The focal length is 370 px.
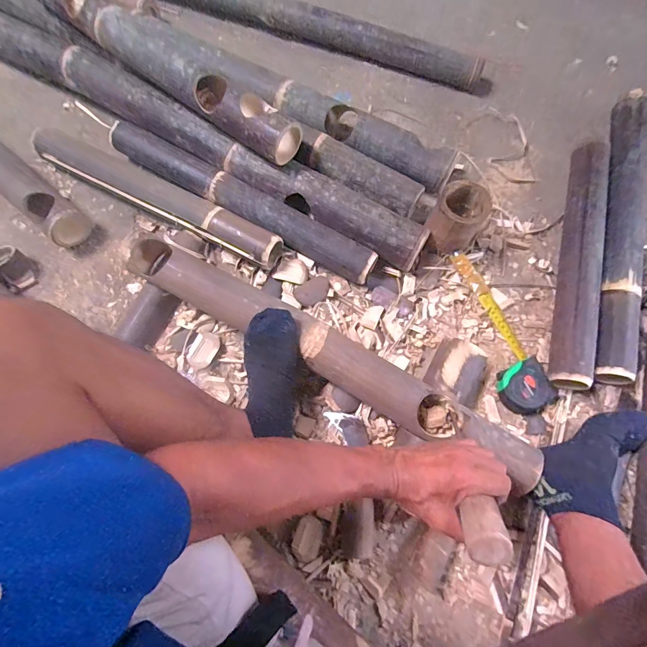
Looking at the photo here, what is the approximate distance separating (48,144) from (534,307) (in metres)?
1.00

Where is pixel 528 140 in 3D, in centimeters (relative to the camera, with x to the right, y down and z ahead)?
(44.2, -39.5, 78.7)

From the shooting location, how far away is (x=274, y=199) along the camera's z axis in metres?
0.68

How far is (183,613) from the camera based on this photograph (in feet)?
1.01

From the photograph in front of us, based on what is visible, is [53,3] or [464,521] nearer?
[464,521]

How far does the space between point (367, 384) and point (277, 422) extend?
0.17 metres

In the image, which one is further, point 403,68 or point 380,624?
point 403,68

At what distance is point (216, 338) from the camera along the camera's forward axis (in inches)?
25.90

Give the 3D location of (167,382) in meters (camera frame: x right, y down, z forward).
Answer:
(-0.172, 0.066, 0.403)

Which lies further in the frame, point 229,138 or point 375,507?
point 229,138

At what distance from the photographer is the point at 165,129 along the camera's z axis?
713mm

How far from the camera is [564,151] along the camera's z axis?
76.9 cm

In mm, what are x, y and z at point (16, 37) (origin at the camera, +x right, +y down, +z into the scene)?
(-640, -596, 760)

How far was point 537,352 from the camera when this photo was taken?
0.64m

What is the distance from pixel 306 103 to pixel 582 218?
0.56 metres

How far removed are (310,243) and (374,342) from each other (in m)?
0.21

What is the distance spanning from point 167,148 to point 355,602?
863 mm

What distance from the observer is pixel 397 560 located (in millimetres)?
561

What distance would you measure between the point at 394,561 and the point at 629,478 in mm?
396

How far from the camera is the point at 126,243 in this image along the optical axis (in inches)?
24.50

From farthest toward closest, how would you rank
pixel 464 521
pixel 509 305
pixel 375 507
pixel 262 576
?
pixel 509 305 > pixel 375 507 > pixel 262 576 > pixel 464 521

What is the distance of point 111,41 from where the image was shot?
670mm

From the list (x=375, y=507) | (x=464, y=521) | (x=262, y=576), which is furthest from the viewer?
(x=375, y=507)
